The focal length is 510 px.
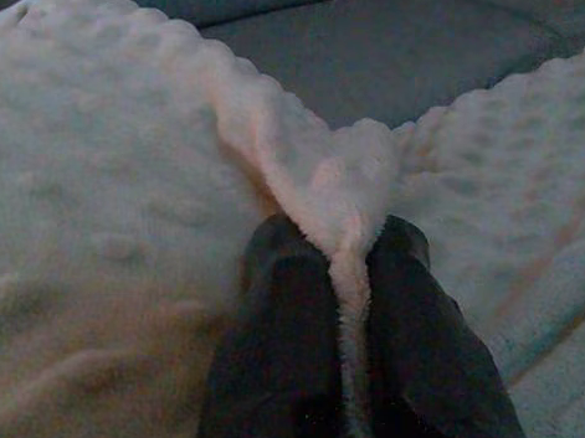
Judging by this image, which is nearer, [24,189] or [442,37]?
[24,189]

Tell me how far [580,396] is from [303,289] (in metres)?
0.050

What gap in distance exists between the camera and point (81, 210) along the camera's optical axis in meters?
0.091

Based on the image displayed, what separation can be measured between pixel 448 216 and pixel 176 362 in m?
0.072

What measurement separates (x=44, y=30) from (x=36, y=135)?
7.7 centimetres

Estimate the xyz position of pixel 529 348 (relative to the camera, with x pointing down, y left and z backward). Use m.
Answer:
(0.022, -0.040, -0.085)

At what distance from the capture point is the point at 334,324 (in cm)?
6.6

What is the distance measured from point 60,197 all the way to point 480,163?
10.6 centimetres

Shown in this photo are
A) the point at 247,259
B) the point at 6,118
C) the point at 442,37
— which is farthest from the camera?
the point at 442,37

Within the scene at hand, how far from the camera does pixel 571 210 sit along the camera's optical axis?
0.377 feet

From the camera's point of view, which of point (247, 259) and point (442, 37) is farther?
point (442, 37)

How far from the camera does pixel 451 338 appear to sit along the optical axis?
62mm

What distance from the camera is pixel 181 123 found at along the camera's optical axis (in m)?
0.124

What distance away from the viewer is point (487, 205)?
0.400 feet

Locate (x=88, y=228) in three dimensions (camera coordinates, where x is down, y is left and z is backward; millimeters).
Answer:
(2, 35, -87)

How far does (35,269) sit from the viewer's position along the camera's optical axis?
7.6 cm

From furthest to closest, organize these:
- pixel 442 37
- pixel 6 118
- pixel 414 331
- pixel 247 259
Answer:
pixel 442 37
pixel 6 118
pixel 247 259
pixel 414 331

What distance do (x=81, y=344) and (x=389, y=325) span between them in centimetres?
4.3

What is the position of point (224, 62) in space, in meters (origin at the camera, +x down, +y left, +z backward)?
(-0.043, 0.019, -0.140)

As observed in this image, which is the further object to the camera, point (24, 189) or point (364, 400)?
point (24, 189)

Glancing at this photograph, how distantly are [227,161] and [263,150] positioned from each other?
14 mm

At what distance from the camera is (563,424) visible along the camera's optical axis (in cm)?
7.7

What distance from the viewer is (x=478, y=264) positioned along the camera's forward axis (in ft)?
0.335
